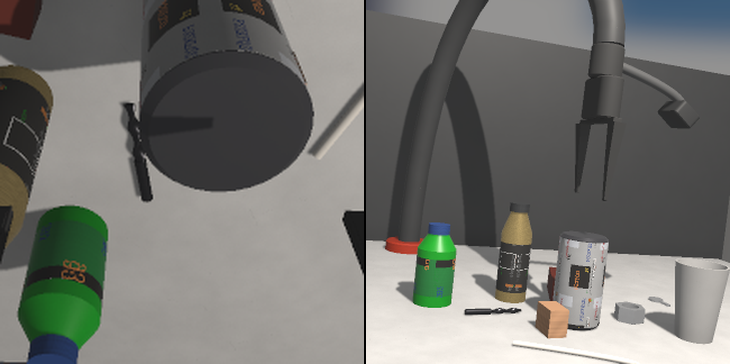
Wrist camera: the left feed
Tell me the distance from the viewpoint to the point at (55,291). 34.7 centimetres
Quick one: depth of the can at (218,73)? 19.5 centimetres
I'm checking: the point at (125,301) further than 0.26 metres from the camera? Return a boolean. true
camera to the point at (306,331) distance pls 51.3 centimetres
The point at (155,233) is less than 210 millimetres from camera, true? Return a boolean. false
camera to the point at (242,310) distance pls 49.1 centimetres
